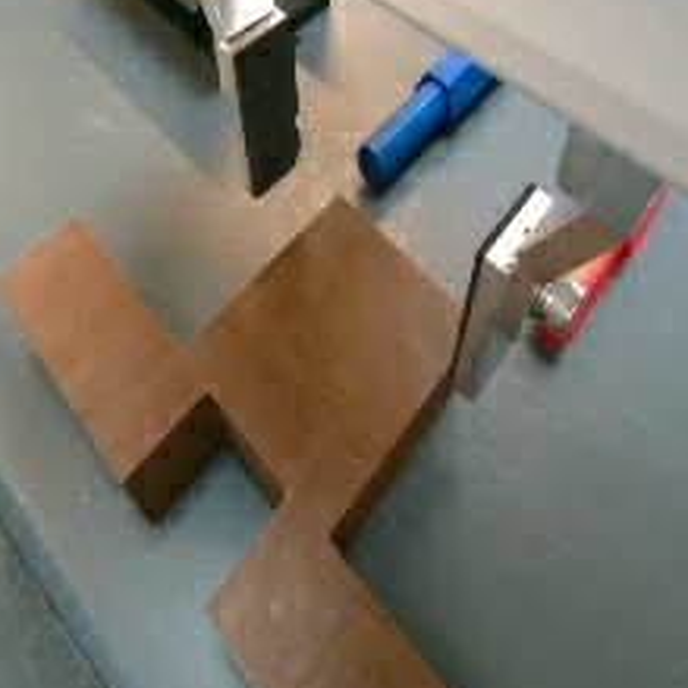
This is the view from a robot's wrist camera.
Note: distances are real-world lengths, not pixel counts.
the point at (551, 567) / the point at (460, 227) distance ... 0.108 meters
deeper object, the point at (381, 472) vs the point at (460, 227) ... the point at (460, 227)
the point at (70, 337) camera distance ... 0.146 meters
